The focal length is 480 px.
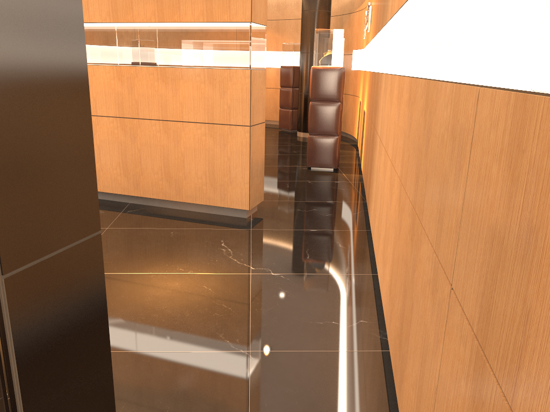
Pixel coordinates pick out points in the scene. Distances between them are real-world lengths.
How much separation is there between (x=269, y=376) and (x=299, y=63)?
8811 mm

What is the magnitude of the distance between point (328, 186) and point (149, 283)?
132 inches

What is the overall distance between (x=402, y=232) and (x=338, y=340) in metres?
0.81

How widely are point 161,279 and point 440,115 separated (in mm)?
2428

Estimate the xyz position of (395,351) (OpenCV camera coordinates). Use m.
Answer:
(0.56, 0.68, 2.23)

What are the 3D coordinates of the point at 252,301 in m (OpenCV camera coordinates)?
(-0.15, 0.62, 3.12)

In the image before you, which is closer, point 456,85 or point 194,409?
point 456,85

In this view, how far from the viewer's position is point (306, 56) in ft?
32.8

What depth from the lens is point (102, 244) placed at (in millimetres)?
4026

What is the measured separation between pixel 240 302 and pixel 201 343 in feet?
1.71

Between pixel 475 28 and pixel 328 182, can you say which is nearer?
pixel 475 28

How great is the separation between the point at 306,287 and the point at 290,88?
837cm

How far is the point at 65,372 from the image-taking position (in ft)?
4.97

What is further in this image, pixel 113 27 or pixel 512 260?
pixel 113 27

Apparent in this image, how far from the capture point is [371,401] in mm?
2211

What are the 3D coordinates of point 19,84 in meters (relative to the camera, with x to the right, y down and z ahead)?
(-0.66, -0.31, 1.23)

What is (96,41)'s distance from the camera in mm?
4785

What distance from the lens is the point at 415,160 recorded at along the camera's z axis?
1.99 m

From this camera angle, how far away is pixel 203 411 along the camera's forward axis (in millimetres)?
2118

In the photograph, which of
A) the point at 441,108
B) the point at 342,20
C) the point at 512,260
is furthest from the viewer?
the point at 342,20

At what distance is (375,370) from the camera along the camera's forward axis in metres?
2.43

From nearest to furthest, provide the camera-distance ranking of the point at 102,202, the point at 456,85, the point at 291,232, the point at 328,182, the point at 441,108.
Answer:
the point at 456,85 < the point at 441,108 < the point at 291,232 < the point at 102,202 < the point at 328,182

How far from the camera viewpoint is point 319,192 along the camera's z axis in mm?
5890
